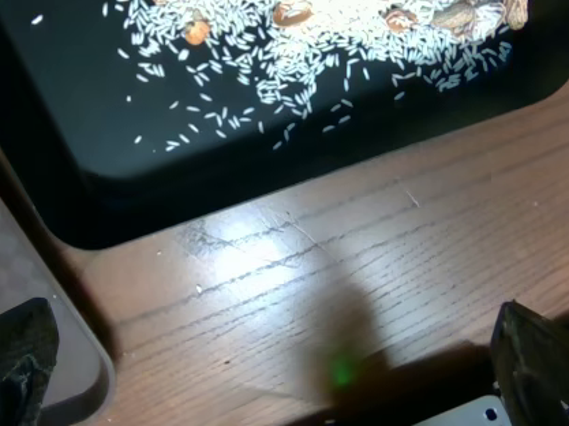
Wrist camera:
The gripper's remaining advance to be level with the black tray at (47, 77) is 17 cm.
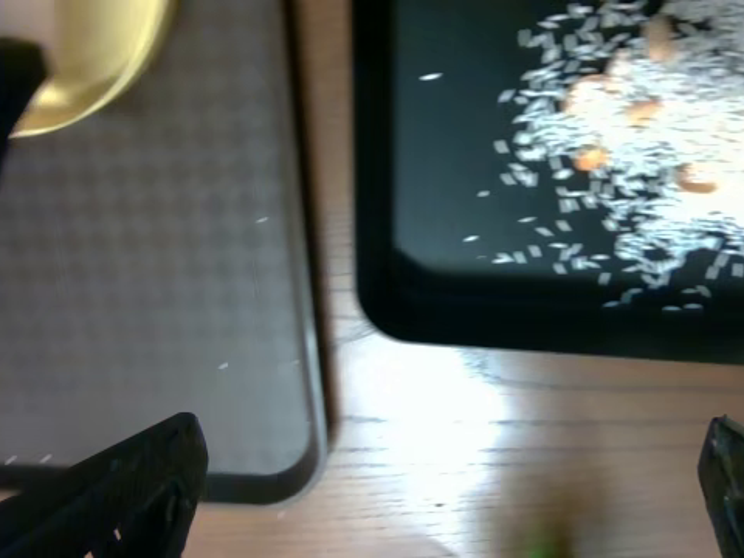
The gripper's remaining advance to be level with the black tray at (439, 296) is 16 cm.
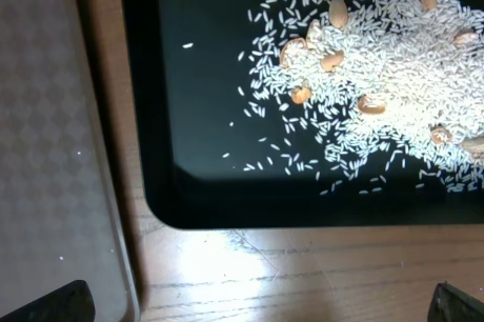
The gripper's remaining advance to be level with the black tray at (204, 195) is 16 cm.
